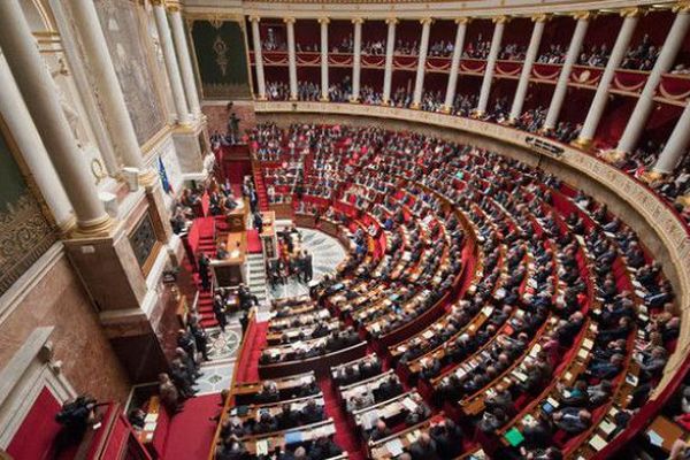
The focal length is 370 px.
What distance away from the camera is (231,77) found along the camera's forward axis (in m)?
22.0

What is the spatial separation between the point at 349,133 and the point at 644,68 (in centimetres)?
1448

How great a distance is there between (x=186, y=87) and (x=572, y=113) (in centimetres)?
1831

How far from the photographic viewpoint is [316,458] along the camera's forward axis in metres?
6.40

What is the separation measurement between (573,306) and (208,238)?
1177 cm

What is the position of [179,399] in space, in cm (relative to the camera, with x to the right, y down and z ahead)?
(-395, 406, 893)

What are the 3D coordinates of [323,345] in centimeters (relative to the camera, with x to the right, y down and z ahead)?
(-51, 279, 902)

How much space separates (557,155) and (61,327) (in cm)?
1662

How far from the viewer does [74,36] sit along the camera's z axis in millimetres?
8148

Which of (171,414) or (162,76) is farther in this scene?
(162,76)

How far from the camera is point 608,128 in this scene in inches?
629

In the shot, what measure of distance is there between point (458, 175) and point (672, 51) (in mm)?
7914

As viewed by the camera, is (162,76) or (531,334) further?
(162,76)

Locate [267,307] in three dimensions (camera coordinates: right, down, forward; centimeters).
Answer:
(-275, 275, 1323)

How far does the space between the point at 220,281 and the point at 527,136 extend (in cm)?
1422

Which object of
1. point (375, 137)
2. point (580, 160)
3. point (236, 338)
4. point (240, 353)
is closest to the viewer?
point (240, 353)

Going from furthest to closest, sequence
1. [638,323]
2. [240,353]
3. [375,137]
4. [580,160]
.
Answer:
[375,137]
[580,160]
[240,353]
[638,323]

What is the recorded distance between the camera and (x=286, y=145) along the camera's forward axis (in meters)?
22.4

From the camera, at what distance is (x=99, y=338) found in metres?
8.03

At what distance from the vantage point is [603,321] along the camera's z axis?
786 centimetres

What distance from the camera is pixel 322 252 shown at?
658 inches

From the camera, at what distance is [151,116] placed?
1331cm
